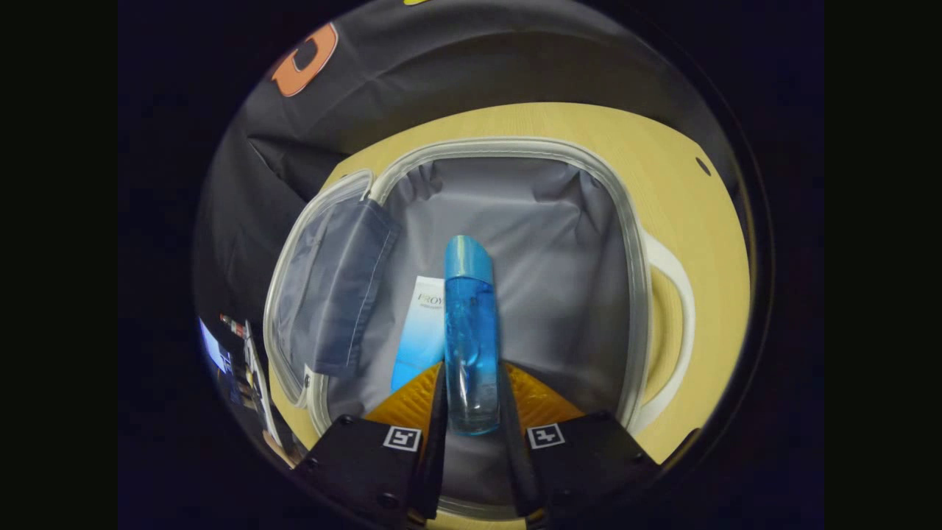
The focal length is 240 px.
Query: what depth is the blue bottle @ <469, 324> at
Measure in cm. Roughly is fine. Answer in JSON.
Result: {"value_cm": 16}
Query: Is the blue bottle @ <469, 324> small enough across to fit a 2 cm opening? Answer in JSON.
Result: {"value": false}
